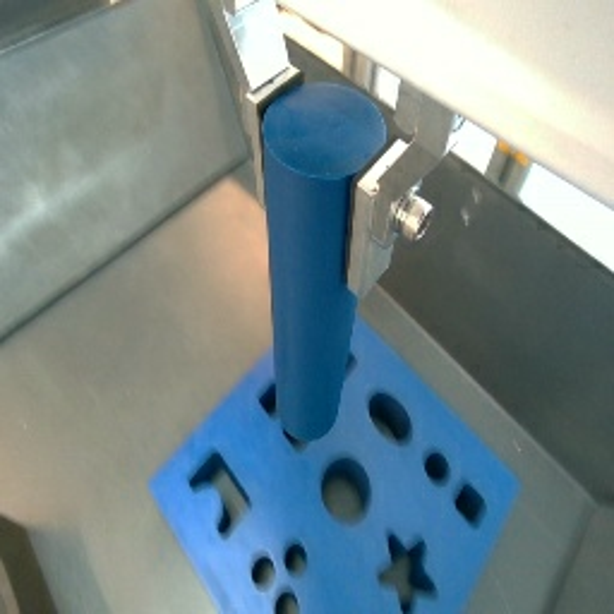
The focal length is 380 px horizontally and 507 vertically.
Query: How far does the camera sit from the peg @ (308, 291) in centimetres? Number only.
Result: 13.9
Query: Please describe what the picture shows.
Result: A metal gripper holds a blue cylinder above a blue board with cut-outs of various shapes, which lies in a grey metallic bin.
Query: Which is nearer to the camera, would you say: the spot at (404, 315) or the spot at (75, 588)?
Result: spot at (75, 588)
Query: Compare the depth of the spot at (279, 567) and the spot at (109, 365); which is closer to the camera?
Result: spot at (279, 567)
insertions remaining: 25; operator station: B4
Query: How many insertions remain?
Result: 25 insertions
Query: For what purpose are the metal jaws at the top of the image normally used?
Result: Gripping and holding objects
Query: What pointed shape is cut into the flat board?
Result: A star
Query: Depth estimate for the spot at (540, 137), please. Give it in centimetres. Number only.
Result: 6.9
